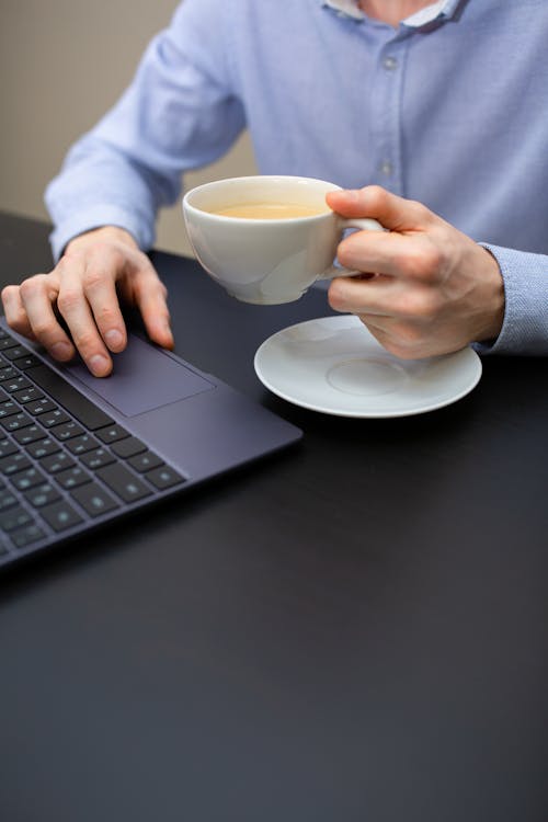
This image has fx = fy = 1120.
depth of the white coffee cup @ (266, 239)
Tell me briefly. 68.6 centimeters from the camera.
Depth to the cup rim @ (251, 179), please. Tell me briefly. 77.7 centimeters from the camera.
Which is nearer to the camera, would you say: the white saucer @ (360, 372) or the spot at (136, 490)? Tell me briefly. Closer: the spot at (136, 490)
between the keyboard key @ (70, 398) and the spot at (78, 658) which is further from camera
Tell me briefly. I think the keyboard key @ (70, 398).
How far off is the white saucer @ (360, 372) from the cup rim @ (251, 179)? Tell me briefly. ~15.4 centimeters
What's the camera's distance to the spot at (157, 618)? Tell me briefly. Maybe 58.5 centimeters.
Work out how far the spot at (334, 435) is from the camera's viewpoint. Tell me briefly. It's roughly 71.9 centimeters from the lens.
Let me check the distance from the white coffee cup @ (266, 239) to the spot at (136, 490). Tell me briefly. Straight line: 17.3 centimeters.
